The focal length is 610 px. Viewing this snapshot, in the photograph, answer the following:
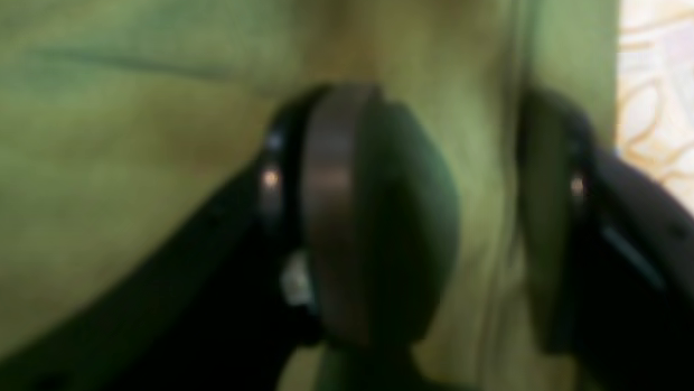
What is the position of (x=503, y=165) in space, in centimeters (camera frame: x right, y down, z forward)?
(2.8, -0.5, 10.7)

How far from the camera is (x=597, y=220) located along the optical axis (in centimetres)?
7.9

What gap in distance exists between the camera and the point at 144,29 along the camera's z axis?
0.135 m

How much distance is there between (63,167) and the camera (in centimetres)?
14.0

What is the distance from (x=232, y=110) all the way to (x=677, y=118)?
88 millimetres

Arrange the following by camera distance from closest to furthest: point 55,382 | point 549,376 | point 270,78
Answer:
point 55,382, point 549,376, point 270,78

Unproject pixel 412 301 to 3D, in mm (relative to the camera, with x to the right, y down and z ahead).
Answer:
(12, 19, 110)

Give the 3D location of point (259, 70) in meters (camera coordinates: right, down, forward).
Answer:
(-0.017, -0.025, 0.127)

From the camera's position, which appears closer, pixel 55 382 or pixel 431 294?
pixel 55 382

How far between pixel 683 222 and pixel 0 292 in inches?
5.36

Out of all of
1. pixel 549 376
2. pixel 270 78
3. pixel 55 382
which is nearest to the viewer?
pixel 55 382

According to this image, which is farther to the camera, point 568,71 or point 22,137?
point 22,137

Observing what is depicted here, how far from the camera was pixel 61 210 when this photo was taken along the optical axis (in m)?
0.140

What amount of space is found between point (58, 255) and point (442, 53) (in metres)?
0.091

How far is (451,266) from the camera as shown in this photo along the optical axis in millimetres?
109

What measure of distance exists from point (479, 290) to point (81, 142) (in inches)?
3.53

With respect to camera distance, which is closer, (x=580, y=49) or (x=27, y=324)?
(x=580, y=49)

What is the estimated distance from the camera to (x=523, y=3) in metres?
0.106

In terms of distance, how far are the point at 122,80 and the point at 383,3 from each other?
0.058m

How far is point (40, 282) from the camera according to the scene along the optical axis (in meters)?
0.140

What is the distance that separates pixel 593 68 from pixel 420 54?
1.28 inches

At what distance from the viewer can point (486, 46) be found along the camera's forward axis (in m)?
0.108

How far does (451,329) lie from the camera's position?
0.108m
